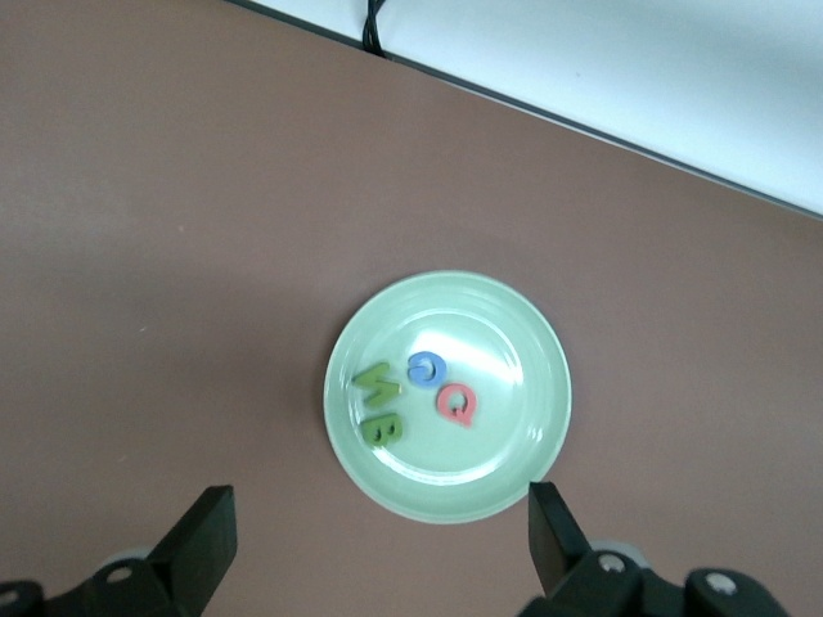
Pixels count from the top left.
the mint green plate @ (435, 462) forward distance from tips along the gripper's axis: 0.234m
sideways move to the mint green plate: right by 0.030m
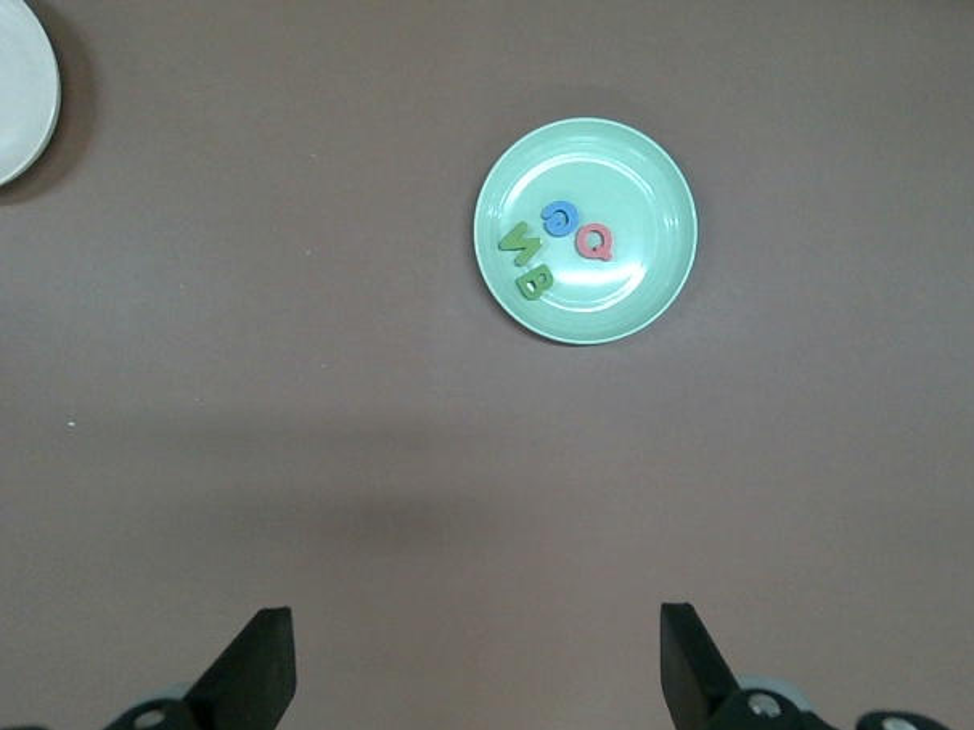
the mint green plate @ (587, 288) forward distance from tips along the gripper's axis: 0.418m
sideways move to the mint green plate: right by 0.078m
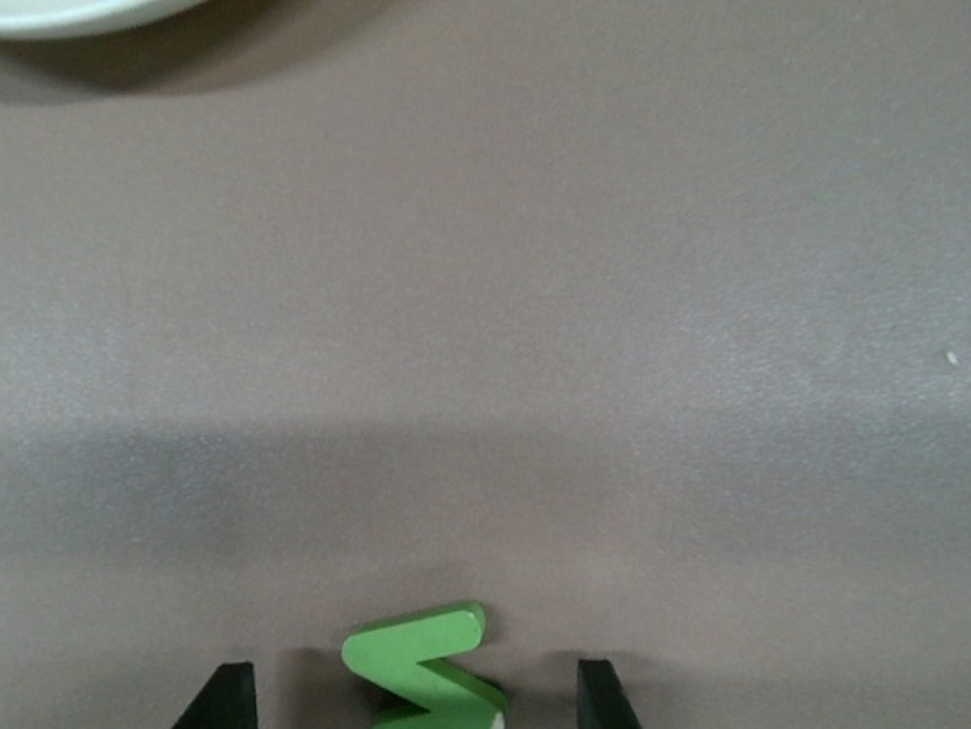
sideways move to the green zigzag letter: right by 0.009m
